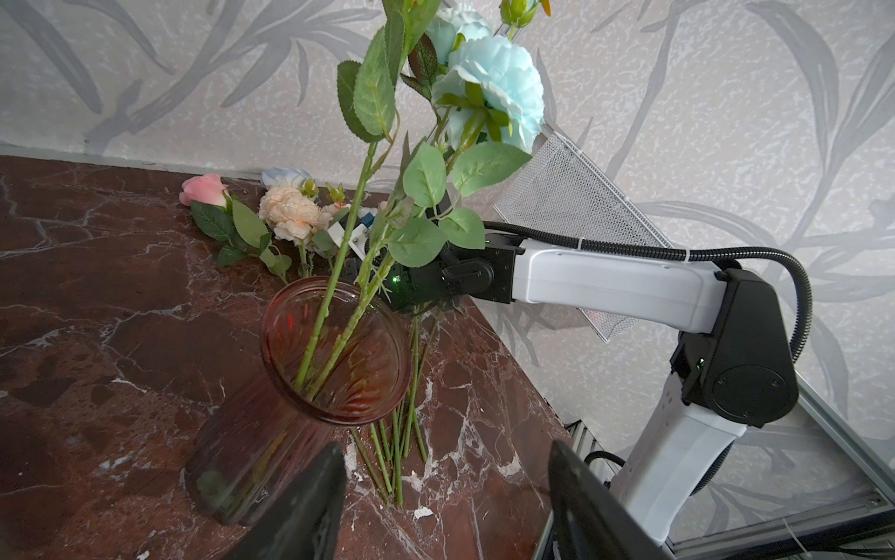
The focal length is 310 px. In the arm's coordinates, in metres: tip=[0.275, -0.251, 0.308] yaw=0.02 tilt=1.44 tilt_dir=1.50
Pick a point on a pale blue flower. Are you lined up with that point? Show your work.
Pale blue flower: pixel (492, 63)
Spot straight below the gripper: below the image
Gap right in the image ≈ -0.028 m
Gap up in the image ≈ 0.170 m
Image right, in the arm's axes = (cos(yaw), sin(yaw)) = (cos(0.02), sin(0.02)) = (1.000, 0.020)
Image up, in the arm's axes = (-sin(yaw), cos(yaw)) = (-0.020, 1.000)
Move = gap right × image right + gap up × image up = -0.028 × (1.000, 0.020) + 0.170 × (-0.020, 1.000) = (-0.031, 0.169) m
New position = tip + move = (0.275, -0.251) + (-0.031, 0.169) = (0.244, -0.082) m
Length of the move = √((-0.031)² + 0.169²) = 0.172 m
Lined up (within 0.02 m)? 0.172 ≥ 0.02, so no
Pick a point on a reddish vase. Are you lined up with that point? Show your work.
Reddish vase: pixel (268, 430)
Spot straight below the gripper: below the image
Gap right in the image ≈ -0.034 m
Gap up in the image ≈ 0.069 m
Image right, in the arm's axes = (cos(yaw), sin(yaw)) = (cos(0.02), sin(0.02)) = (1.000, 0.020)
Image up, in the arm's axes = (-sin(yaw), cos(yaw)) = (-0.020, 1.000)
Move = gap right × image right + gap up × image up = -0.034 × (1.000, 0.020) + 0.069 × (-0.020, 1.000) = (-0.035, 0.068) m
New position = tip + move = (0.275, -0.251) + (-0.035, 0.068) = (0.240, -0.183) m
Length of the move = √((-0.035)² + 0.068²) = 0.076 m
Lined up (within 0.02 m)? 0.076 ≥ 0.02, so no
